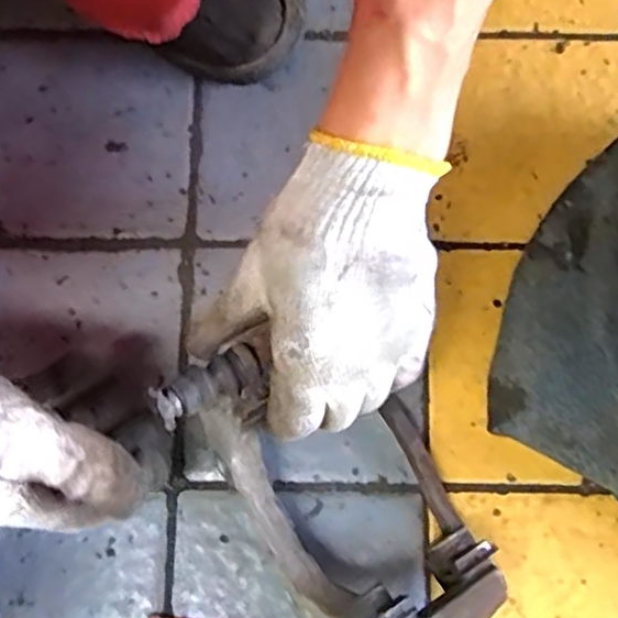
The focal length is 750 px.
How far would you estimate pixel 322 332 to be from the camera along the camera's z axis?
0.359 m

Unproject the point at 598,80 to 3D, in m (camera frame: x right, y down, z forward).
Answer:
(0.200, -0.158, 0.510)

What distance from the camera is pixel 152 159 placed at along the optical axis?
0.505 metres

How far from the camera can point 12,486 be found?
339 mm

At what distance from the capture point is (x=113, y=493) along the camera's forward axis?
33.6 centimetres

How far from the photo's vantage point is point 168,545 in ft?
1.484

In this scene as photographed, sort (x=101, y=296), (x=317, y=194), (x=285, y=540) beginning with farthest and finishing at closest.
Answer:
(x=101, y=296) → (x=285, y=540) → (x=317, y=194)

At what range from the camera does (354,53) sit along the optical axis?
34.0 cm

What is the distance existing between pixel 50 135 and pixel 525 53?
0.333 meters

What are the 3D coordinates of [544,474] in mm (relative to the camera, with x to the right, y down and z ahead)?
(144, 101, 455)

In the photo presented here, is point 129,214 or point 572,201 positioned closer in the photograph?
point 572,201

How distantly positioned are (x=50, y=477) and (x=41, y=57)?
12.66 inches

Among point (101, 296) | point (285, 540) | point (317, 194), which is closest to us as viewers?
point (317, 194)

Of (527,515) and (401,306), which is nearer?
(401,306)

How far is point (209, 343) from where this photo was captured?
1.357 feet

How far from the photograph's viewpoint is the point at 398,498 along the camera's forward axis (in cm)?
45.5

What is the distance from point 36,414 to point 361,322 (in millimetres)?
155

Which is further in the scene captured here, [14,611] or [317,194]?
[14,611]

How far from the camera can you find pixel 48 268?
0.492 metres

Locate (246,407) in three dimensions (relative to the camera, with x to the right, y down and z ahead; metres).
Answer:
(-0.034, 0.054, 0.413)

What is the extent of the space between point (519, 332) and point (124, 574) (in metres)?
0.272

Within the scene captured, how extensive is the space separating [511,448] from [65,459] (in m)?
0.263

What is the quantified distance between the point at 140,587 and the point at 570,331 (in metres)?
0.293
